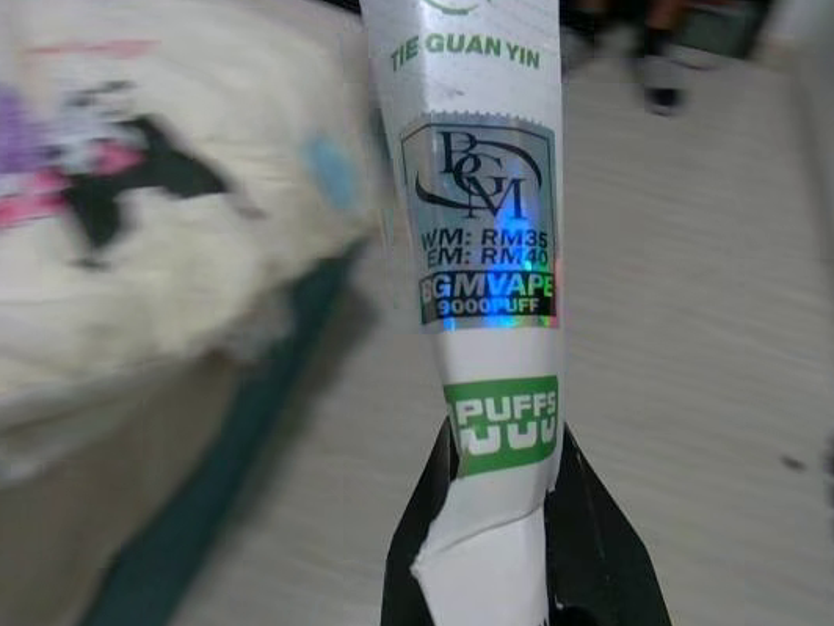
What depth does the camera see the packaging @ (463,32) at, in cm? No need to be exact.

7 cm

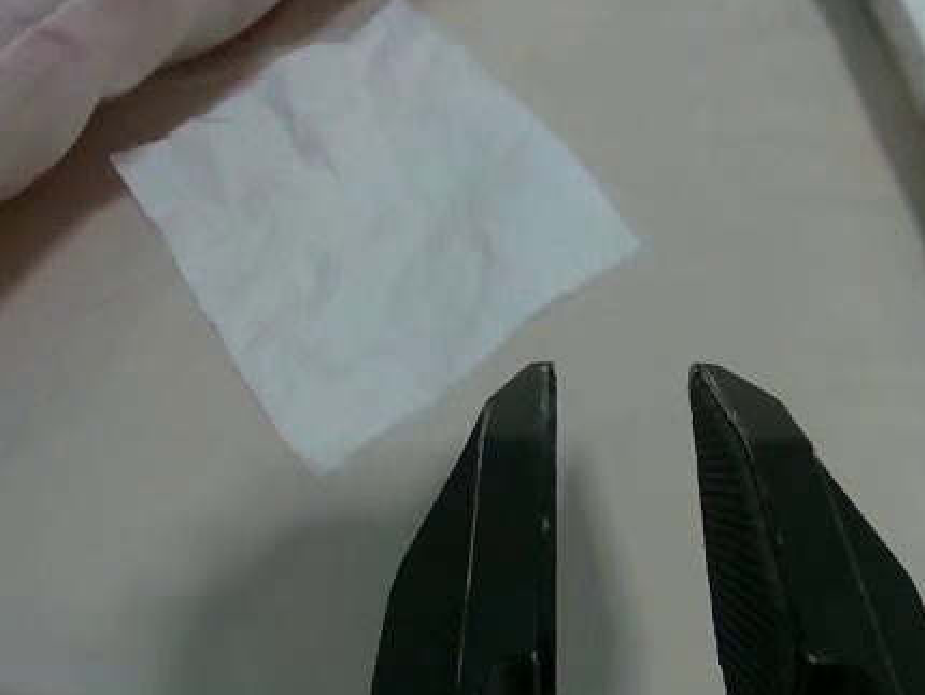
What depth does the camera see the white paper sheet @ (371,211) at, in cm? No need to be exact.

23 cm

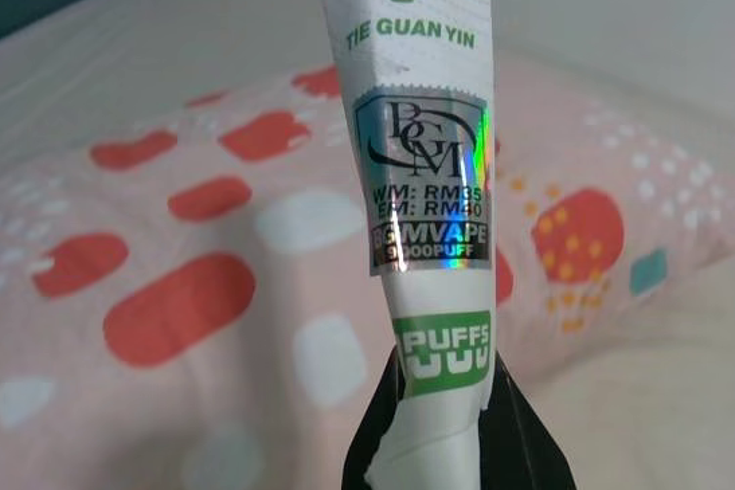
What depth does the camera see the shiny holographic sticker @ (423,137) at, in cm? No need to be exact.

7 cm

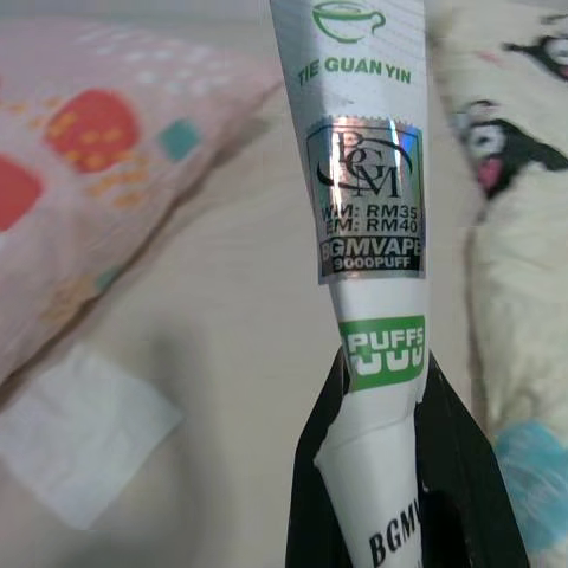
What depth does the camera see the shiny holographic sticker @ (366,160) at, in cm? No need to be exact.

7 cm

